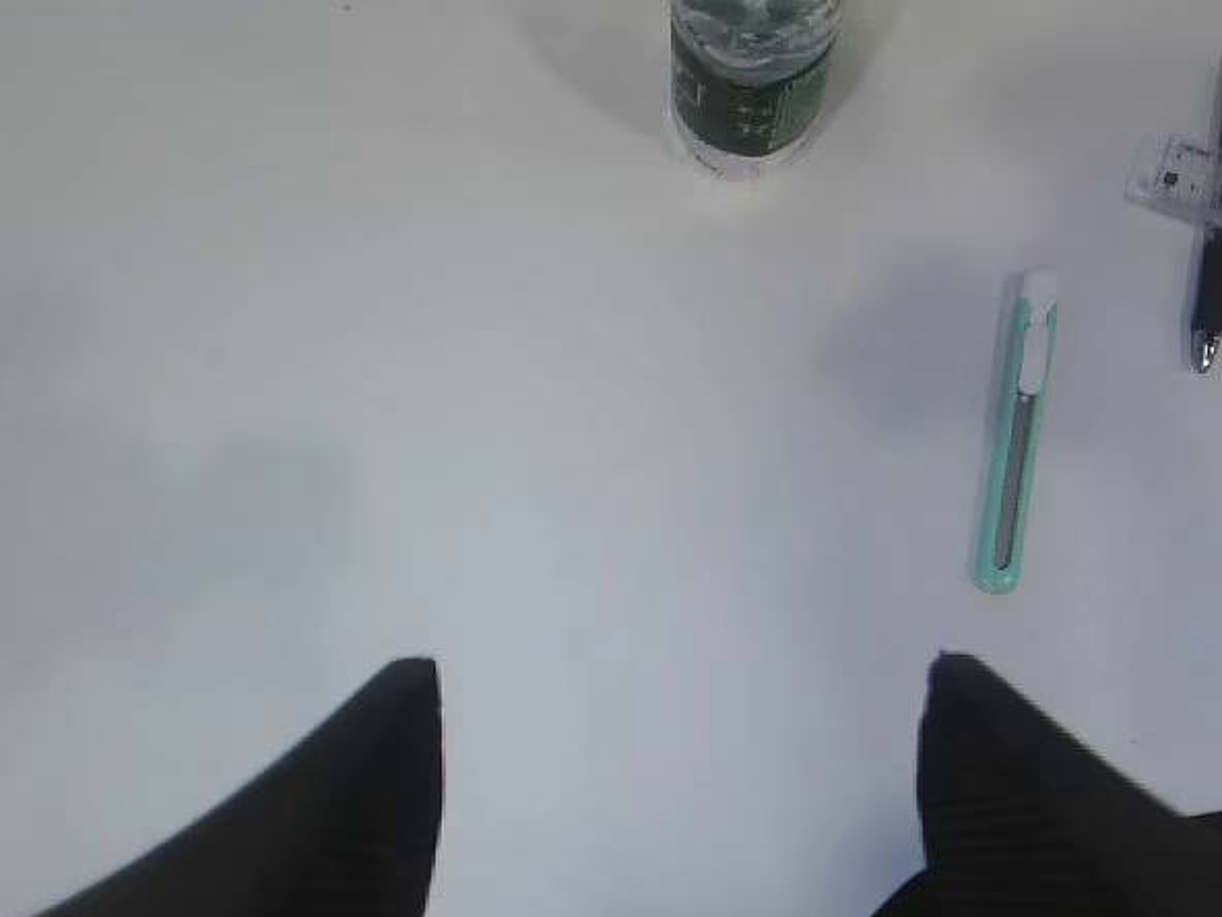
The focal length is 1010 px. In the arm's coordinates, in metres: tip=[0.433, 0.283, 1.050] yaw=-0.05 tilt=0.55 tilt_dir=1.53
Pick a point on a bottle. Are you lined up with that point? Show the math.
Bottle: pixel (750, 60)
Spot straight below the gripper: (675, 675)
Gap right in the image ≈ 0.024 m
Gap up in the image ≈ 0.202 m
Image right, in the arm's axes = (cos(yaw), sin(yaw)) = (cos(-0.05), sin(-0.05)) = (0.999, -0.050)
Image up, in the arm's axes = (-sin(yaw), cos(yaw)) = (0.050, 0.999)
Move = gap right · image right + gap up · image up = 0.024 · (0.999, -0.050) + 0.202 · (0.050, 0.999) = (0.034, 0.201) m
Target = tip + move = (0.433, 0.283) + (0.034, 0.201) = (0.467, 0.484) m
Length of the move = √(0.034² + 0.201²) = 0.204 m
Lined up (within 0.02 m)? 0.204 ≥ 0.02, so no
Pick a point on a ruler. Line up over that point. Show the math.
Ruler: pixel (1171, 180)
Spot straight below the gripper: (675, 675)
Gap right in the image ≈ 0.203 m
Gap up in the image ≈ 0.201 m
Image right, in the arm's axes = (cos(yaw), sin(yaw)) = (cos(-0.05), sin(-0.05)) = (0.999, -0.050)
Image up, in the arm's axes = (-sin(yaw), cos(yaw)) = (0.050, 0.999)
Move = gap right · image right + gap up · image up = 0.203 · (0.999, -0.050) + 0.201 · (0.050, 0.999) = (0.213, 0.191) m
Target = tip + move = (0.433, 0.283) + (0.213, 0.191) = (0.646, 0.474) m
Length of the move = √(0.213² + 0.191²) = 0.286 m
Lined up before the move (within 0.02 m)? 0.286 ≥ 0.02, so no
